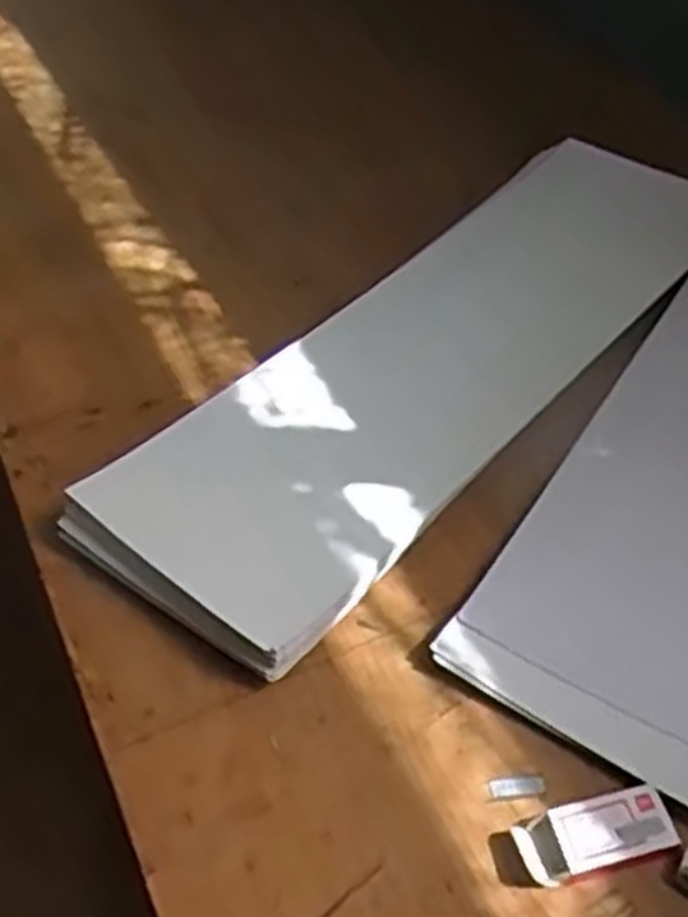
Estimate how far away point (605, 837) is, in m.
0.557
